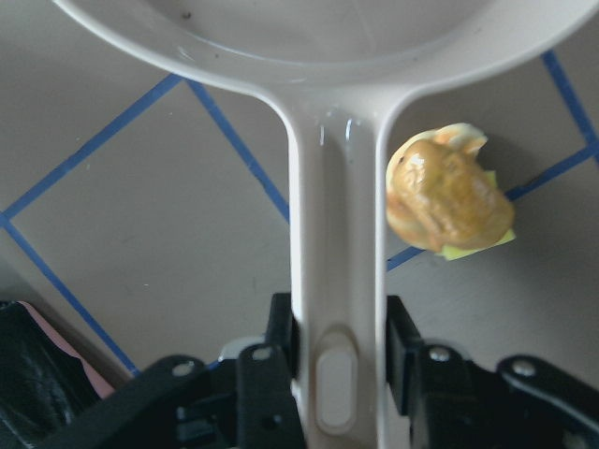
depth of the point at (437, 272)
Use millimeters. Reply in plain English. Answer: The point at (437, 272) appears at a camera distance of 382 millimeters.
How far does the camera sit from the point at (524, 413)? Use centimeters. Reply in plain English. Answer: Seen from the camera, the point at (524, 413) lies at a depth of 10.0 centimeters.
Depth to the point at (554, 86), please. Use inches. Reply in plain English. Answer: The distance between the lens and the point at (554, 86) is 13.6 inches.
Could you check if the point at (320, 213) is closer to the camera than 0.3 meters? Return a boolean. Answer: True
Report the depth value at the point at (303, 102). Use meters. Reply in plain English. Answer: The point at (303, 102) lies at roughly 0.136 meters from the camera.
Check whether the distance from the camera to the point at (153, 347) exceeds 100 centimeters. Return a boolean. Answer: False
